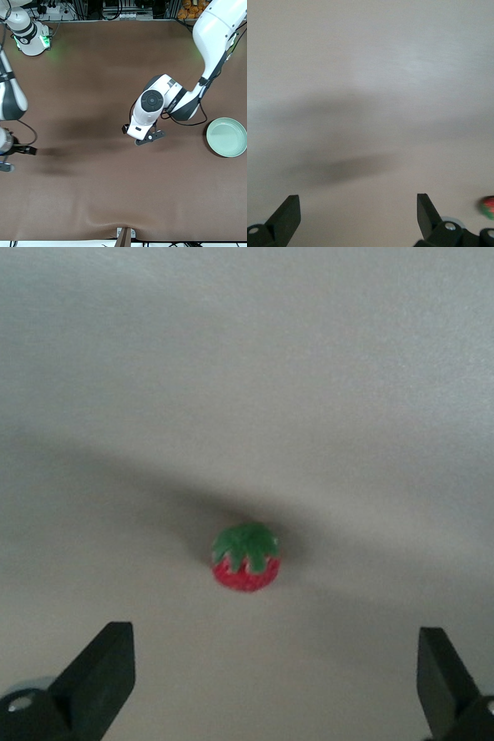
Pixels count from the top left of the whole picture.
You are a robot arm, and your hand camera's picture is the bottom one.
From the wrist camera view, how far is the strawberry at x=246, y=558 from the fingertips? About 4.8 cm straight-line.
